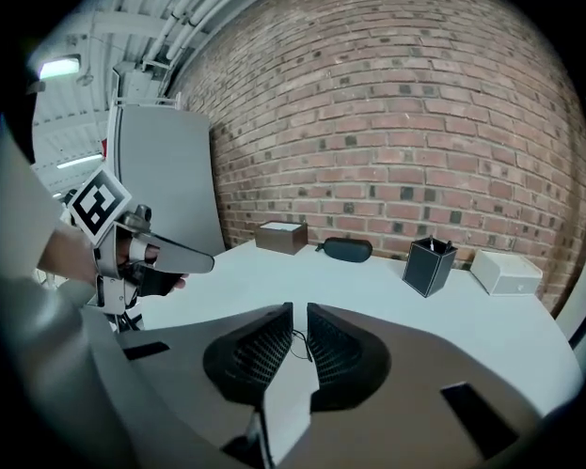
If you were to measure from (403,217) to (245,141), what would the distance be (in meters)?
0.77

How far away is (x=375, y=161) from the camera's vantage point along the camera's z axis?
0.39m

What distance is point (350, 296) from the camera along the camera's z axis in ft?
1.01

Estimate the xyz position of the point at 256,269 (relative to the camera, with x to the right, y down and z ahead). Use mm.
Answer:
(-121, 115, 456)

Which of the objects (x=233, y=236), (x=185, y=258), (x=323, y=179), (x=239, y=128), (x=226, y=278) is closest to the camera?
(x=185, y=258)

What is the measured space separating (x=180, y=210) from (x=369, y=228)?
0.87m

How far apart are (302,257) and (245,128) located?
0.69m

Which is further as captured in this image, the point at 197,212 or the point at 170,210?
the point at 197,212

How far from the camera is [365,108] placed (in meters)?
0.34

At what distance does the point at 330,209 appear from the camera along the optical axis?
0.52 metres

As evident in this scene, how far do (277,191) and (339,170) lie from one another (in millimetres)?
282

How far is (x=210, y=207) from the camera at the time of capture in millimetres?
770

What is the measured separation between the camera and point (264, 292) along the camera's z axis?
0.35 m

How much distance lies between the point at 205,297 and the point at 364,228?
21.50 inches

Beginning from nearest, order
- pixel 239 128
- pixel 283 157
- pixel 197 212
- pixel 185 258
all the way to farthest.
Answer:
pixel 185 258, pixel 283 157, pixel 239 128, pixel 197 212

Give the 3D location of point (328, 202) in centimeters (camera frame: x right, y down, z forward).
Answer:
(13.4, -12.1, 51.7)

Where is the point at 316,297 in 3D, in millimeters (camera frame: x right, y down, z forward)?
(55, 151, 320)

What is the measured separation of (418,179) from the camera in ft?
1.09

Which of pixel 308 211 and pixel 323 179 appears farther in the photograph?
pixel 308 211

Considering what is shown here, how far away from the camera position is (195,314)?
10.88 inches

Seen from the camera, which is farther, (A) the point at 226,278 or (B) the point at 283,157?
(B) the point at 283,157

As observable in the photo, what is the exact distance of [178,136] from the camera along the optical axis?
0.53 metres

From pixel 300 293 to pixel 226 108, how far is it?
1.01 metres
